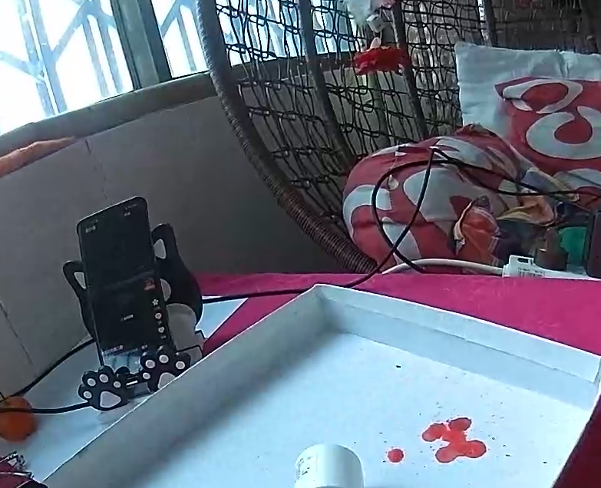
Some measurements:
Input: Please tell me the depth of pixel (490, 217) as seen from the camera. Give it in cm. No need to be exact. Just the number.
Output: 48
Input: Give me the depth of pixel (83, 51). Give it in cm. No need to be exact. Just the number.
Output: 80
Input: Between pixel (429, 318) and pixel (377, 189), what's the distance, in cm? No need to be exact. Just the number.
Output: 21
